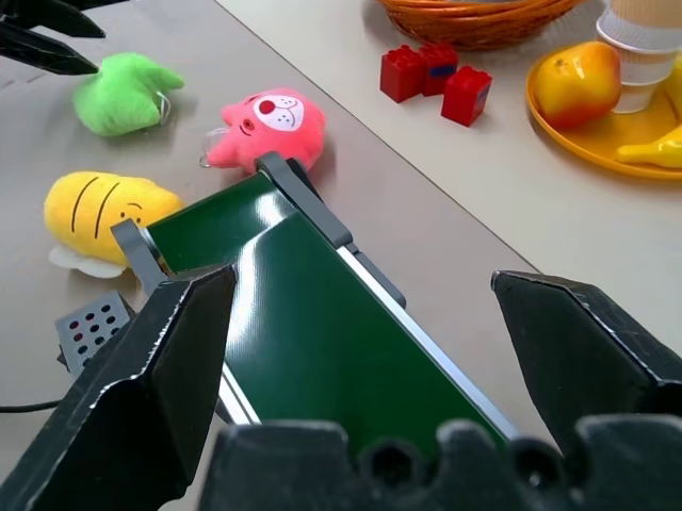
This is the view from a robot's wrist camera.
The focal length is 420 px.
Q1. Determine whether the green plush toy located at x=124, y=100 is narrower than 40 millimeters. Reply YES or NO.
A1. NO

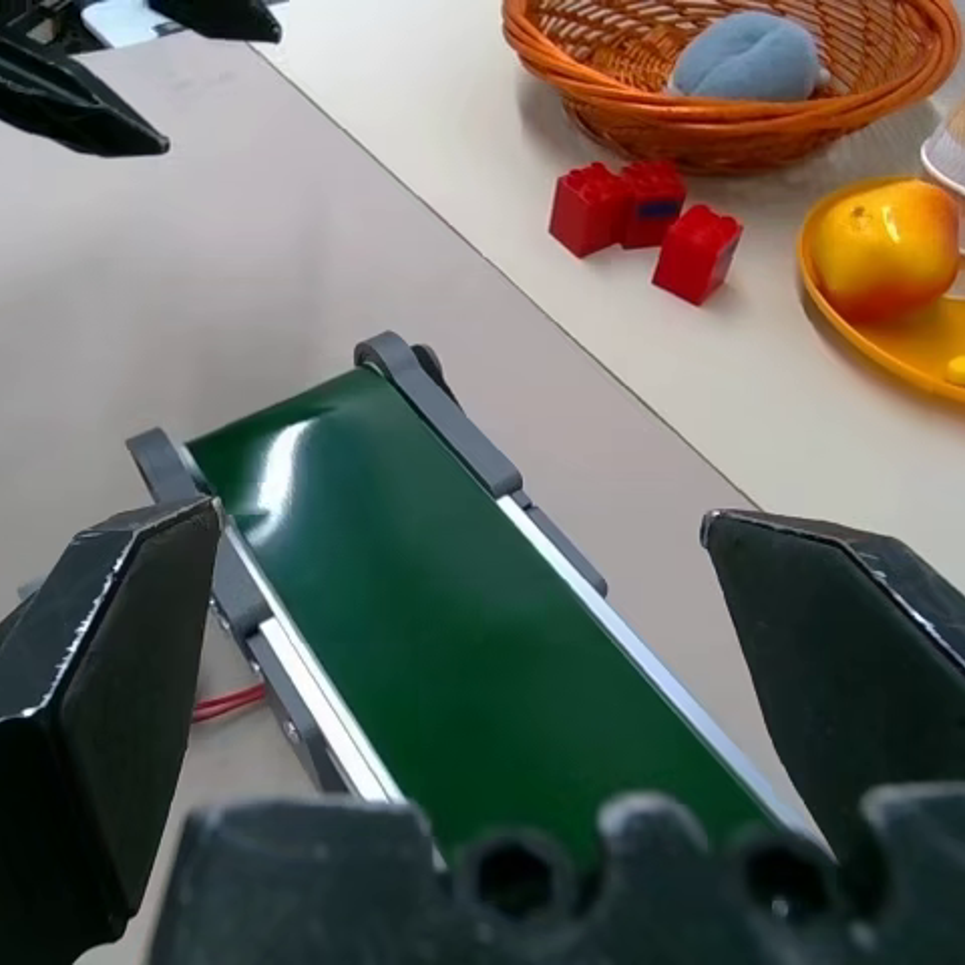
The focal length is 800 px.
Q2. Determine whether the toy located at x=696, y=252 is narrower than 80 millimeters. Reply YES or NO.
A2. YES

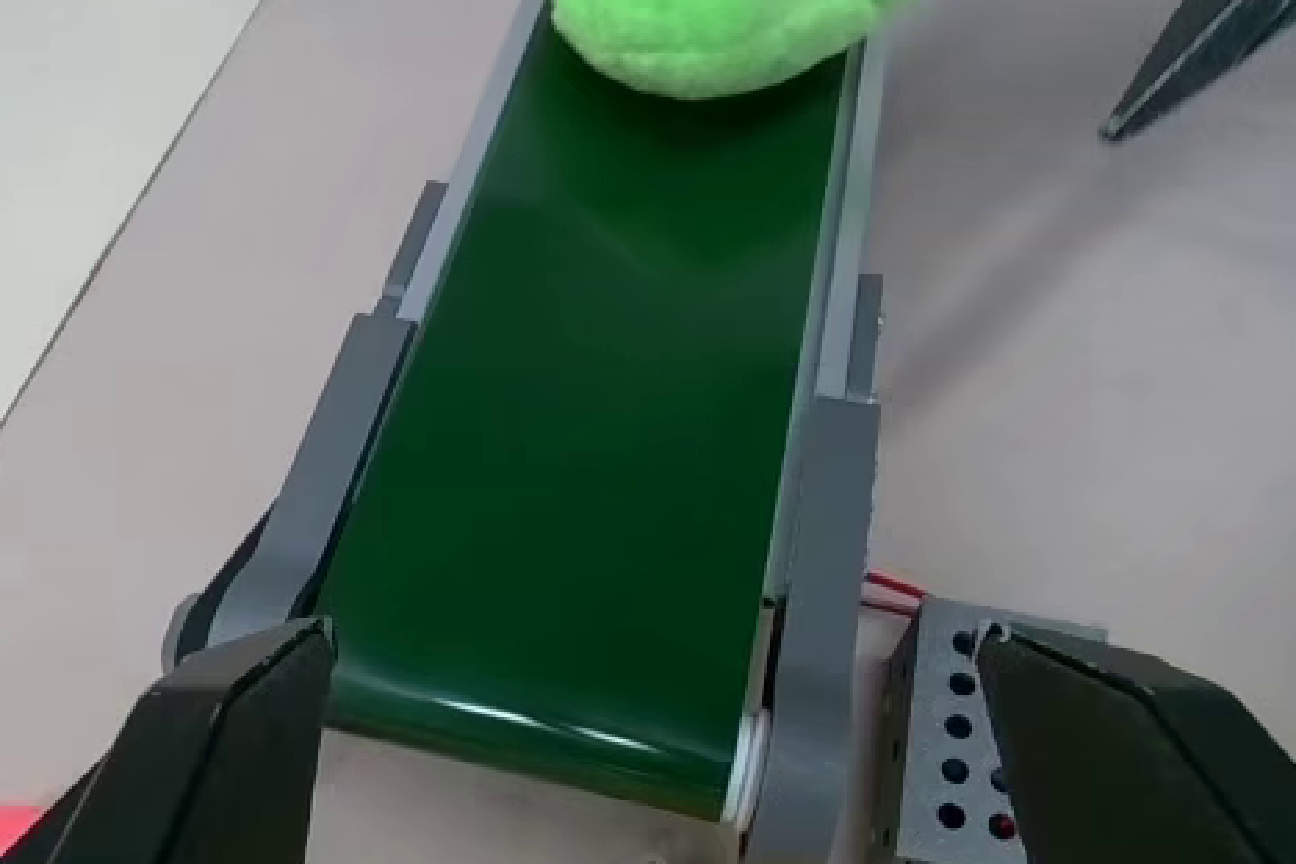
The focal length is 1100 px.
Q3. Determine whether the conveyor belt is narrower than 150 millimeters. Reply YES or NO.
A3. YES

